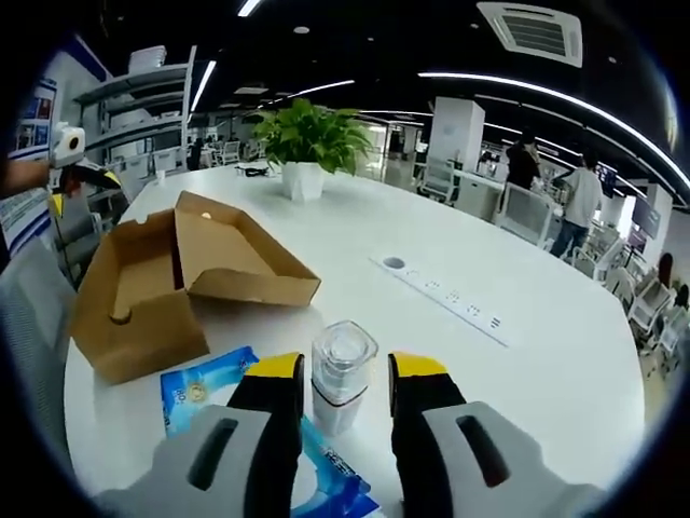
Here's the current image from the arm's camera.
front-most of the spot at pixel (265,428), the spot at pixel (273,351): The spot at pixel (265,428)
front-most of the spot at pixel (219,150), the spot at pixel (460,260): The spot at pixel (460,260)
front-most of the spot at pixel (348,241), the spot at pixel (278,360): The spot at pixel (278,360)
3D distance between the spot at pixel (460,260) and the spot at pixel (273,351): 41.3 cm
